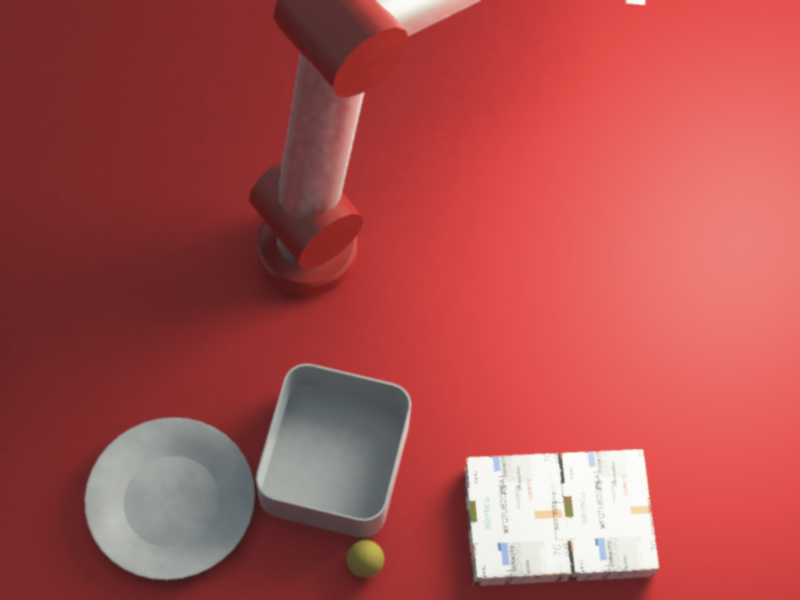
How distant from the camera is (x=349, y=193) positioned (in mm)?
2023

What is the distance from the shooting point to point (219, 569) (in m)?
1.802

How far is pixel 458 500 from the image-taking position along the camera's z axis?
1.850 metres

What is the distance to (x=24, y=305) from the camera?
1.936 meters

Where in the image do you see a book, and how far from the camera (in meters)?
(559,517), 1.808 meters

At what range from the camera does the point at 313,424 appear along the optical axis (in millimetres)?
1880

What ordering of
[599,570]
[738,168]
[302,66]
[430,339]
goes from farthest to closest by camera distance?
[738,168], [430,339], [599,570], [302,66]

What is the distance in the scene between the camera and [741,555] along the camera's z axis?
183.4cm

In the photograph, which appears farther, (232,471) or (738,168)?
(738,168)

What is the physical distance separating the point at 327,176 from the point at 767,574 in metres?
0.700

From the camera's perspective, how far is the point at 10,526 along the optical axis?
181.5 centimetres

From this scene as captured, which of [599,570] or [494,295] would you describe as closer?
[599,570]

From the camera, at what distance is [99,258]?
196.8cm

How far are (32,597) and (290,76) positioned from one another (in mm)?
771

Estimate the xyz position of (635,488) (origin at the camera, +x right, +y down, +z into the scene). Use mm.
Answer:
(279, 223, 1827)

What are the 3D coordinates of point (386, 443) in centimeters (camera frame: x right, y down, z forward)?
(-1.6, 17.4, 187.4)

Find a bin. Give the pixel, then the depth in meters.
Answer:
[333, 450], 1.867 meters

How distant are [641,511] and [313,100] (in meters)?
0.620

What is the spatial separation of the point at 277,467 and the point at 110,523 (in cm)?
20.7
